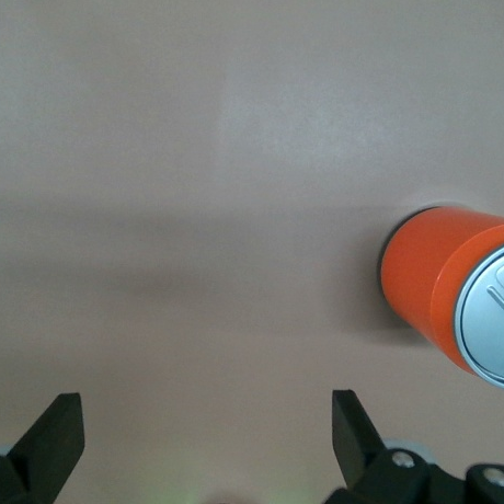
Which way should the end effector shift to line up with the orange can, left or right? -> right
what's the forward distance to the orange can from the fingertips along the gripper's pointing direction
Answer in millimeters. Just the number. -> 254
